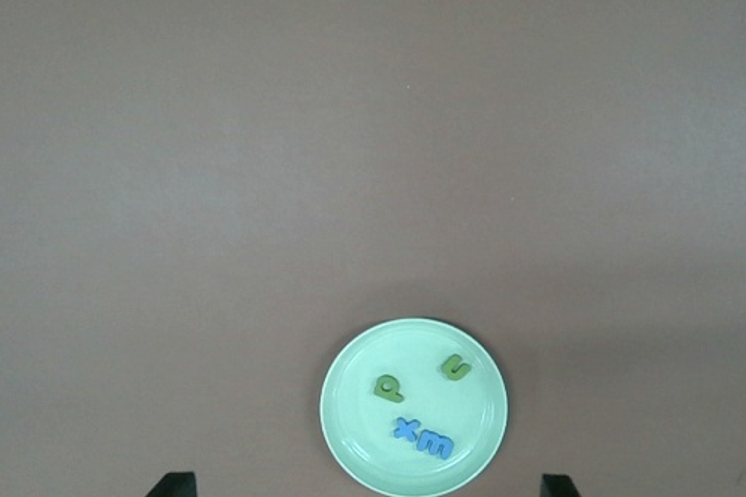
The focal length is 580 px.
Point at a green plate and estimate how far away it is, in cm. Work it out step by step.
Location: (415, 392)
Edges: (321, 408), (507, 408)
Apparent size = 507 - 321 = 186 px
True size ≈ 19.9 cm
Depth = focal length · true size / apparent size = 580 · 19.9 / 186 = 62.1 cm
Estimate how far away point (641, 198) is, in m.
0.618
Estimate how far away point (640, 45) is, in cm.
60.0
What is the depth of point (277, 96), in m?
0.607
